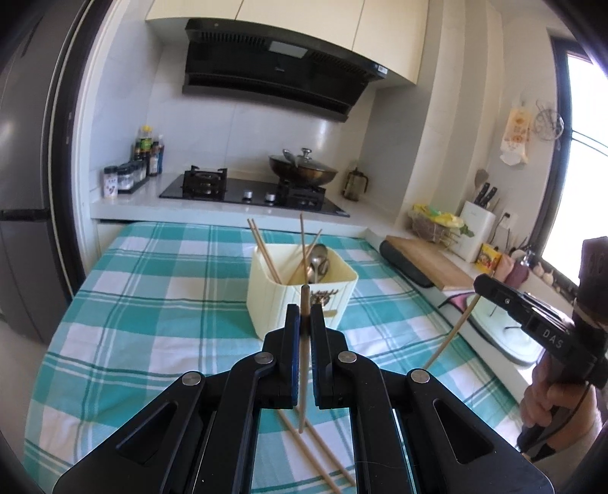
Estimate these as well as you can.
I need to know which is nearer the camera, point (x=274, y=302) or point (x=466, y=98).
point (x=274, y=302)

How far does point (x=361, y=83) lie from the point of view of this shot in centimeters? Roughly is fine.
93

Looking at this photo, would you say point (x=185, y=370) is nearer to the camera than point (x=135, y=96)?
yes

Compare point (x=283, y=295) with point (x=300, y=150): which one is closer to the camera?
point (x=283, y=295)

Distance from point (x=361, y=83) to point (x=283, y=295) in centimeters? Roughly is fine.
114

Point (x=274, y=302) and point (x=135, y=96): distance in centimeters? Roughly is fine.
107

